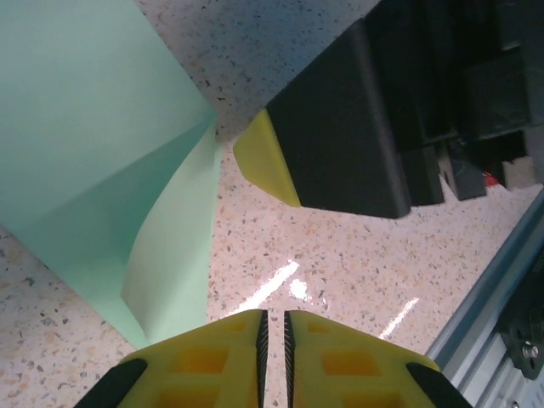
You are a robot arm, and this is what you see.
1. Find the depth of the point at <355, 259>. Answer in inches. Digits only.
8.5
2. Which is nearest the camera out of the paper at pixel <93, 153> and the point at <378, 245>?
paper at pixel <93, 153>
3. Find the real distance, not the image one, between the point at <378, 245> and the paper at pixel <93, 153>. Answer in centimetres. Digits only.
17.9
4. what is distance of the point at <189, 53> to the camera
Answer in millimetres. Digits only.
167
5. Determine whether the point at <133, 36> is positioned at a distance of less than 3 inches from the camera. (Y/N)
N
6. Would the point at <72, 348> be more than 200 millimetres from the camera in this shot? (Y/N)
N
